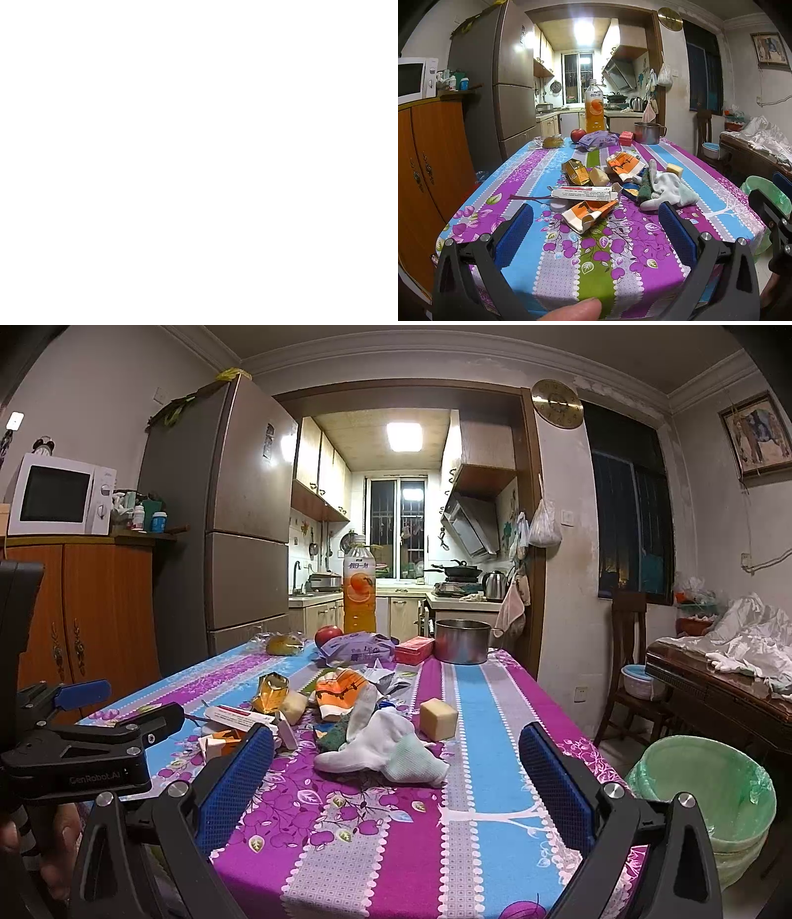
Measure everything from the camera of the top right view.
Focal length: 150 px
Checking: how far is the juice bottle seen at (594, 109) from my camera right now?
63.3 cm.
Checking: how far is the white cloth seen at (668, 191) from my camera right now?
25.6 cm.
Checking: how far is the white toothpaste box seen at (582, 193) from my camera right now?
27.4 cm.
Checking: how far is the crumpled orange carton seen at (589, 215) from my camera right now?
20.9 cm.
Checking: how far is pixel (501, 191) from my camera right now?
34.0 cm.
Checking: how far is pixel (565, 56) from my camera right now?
297.7 cm.
